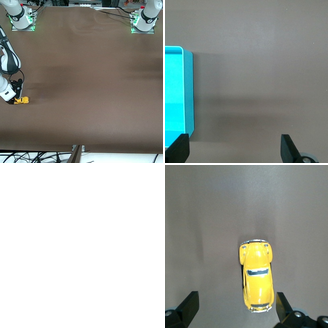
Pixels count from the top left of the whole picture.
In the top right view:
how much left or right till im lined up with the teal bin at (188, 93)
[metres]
0.180 metres left
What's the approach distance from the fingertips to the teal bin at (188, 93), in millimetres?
353 millimetres
